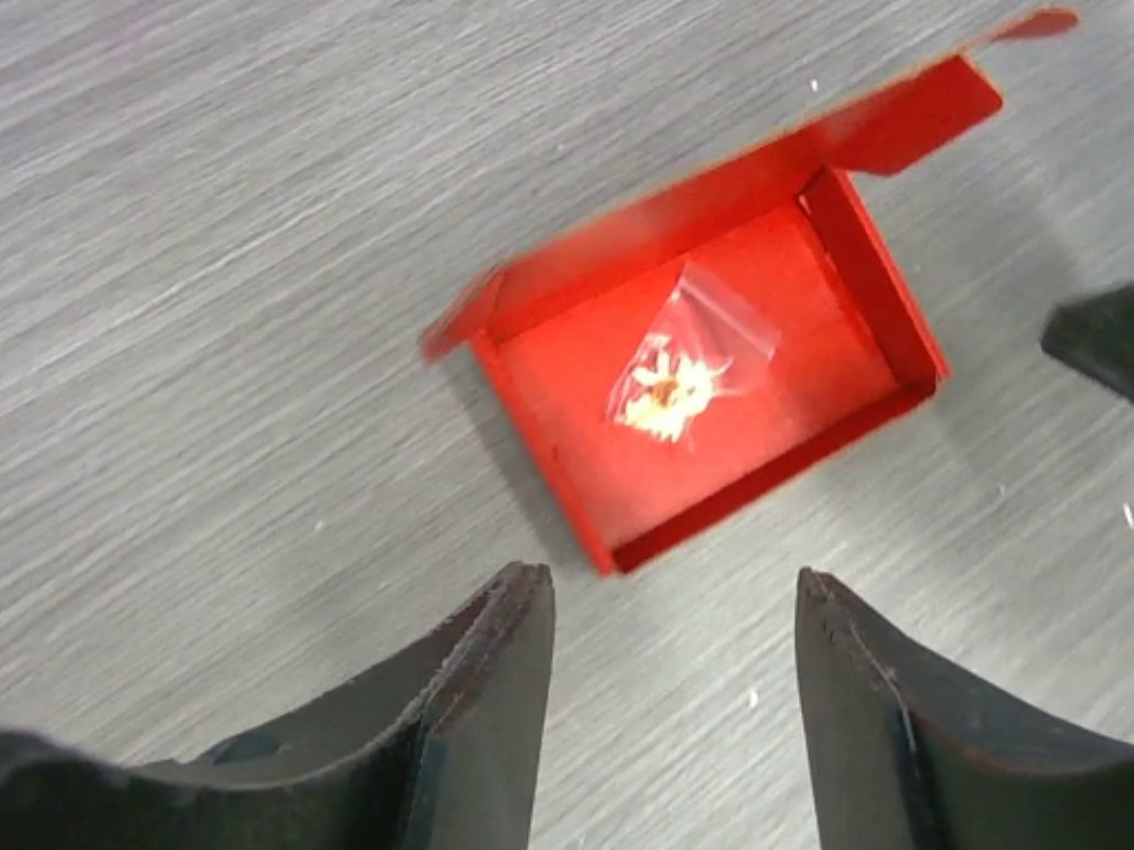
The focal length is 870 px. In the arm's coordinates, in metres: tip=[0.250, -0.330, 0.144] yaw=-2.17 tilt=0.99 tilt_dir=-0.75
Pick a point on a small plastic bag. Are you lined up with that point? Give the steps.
Small plastic bag: at (705, 346)
Going straight down, the gripper lands at: (582, 578)
Error right in the image ≈ 0.039 m
Error up in the image ≈ 0.075 m
Image right, in the arm's axes = (cos(yaw), sin(yaw)) = (cos(-2.17), sin(-2.17)) = (-0.564, -0.826)
Image up, in the arm's axes = (-sin(yaw), cos(yaw)) = (0.826, -0.564)
Move = error right · image right + error up · image up = 0.039 · (-0.564, -0.826) + 0.075 · (0.826, -0.564) = (0.040, -0.075) m
New position = tip + move = (0.250, -0.330) + (0.040, -0.075) = (0.290, -0.405) m
Length of the move = √(0.040² + (-0.075)²) = 0.085 m
Lined up (within 0.02 m)? 0.085 ≥ 0.02, so no
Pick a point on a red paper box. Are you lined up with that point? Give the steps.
Red paper box: at (773, 219)
Going straight down, the gripper lands at: (582, 578)
Error right in the image ≈ 0.062 m
Error up in the image ≈ 0.121 m
Image right, in the arm's axes = (cos(yaw), sin(yaw)) = (cos(-2.17), sin(-2.17)) = (-0.564, -0.826)
Image up, in the arm's axes = (-sin(yaw), cos(yaw)) = (0.826, -0.564)
Move = error right · image right + error up · image up = 0.062 · (-0.564, -0.826) + 0.121 · (0.826, -0.564) = (0.065, -0.119) m
New position = tip + move = (0.250, -0.330) + (0.065, -0.119) = (0.315, -0.449) m
Length of the move = √(0.065² + (-0.119)²) = 0.136 m
Lined up (within 0.02 m)? 0.136 ≥ 0.02, so no
